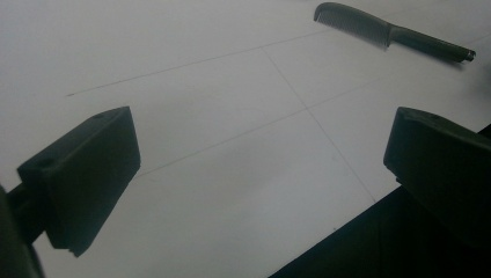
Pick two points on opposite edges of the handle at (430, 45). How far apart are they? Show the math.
True span ≈ 11.3 cm
Endpoints: (390, 32), (472, 59)
Span in the image = √((472 − 390)² + (59 − 32)²) = 86 px
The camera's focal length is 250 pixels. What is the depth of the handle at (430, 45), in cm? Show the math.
Depth = focal length × true span / span in the image = 250 × 11.3 / 86 = 32.8 cm
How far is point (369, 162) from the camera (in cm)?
23.9
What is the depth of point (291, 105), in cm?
25.3
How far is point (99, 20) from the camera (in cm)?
25.8
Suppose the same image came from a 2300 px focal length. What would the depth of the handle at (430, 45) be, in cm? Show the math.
Depth = focal length × true span / span in the image = 2300 × 11.3 / 86 = 302.2 cm
